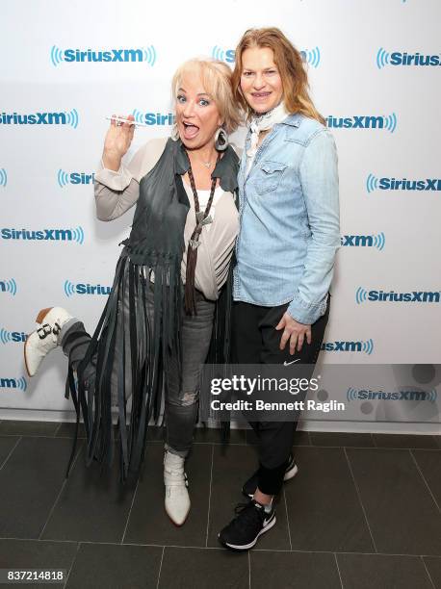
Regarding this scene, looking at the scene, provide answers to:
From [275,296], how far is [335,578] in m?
0.91

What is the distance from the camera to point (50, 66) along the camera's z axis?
6.15 ft

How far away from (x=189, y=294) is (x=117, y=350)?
320mm

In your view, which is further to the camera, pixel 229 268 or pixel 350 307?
pixel 350 307

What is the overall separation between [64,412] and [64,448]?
216 millimetres

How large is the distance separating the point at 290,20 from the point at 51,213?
1.12m

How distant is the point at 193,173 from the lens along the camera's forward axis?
1.60 metres

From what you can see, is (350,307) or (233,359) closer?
(233,359)

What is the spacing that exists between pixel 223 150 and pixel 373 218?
714mm

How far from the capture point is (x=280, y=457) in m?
1.71

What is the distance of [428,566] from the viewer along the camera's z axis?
1718mm

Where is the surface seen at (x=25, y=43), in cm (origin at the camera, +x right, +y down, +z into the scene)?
(-68, -88, 186)

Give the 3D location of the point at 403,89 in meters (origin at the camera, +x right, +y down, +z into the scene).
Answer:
(0.65, -0.72, 1.87)

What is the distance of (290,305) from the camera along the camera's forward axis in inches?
59.8

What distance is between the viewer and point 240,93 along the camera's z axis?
1532 mm

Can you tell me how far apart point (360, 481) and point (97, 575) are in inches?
40.9

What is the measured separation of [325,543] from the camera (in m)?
1.79

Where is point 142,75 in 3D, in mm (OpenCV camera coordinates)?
(-276, -771, 1866)

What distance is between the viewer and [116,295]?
5.59 ft

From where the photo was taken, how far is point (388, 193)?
199cm

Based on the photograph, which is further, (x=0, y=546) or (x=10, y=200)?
(x=10, y=200)
